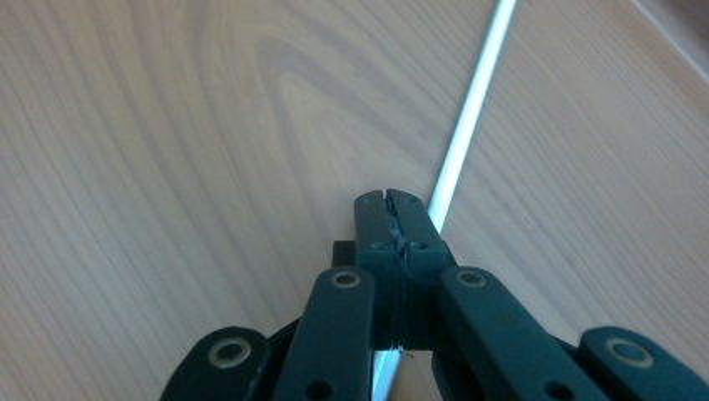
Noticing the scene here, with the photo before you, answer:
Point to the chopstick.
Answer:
(467, 126)

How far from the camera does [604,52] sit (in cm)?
12.3

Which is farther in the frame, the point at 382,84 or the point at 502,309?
the point at 382,84

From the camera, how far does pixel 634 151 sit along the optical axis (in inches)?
4.58

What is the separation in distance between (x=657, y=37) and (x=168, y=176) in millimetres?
172

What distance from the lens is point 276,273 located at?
0.373ft

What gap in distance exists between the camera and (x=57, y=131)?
12.5 cm

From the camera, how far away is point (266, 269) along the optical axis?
0.11m

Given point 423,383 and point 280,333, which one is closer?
point 280,333

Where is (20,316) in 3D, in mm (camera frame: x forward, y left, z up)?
(115, 106, -37)

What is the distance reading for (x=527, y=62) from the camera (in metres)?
0.12

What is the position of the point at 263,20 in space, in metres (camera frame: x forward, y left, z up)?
(0.129, 0.032, 0.064)

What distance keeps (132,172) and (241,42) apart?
58 millimetres

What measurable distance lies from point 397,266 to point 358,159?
52 mm

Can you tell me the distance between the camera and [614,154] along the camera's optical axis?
11.6cm

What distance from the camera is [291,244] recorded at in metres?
0.12

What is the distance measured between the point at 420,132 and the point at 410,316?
64 mm

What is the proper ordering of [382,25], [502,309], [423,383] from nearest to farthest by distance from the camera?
[502,309] < [423,383] < [382,25]
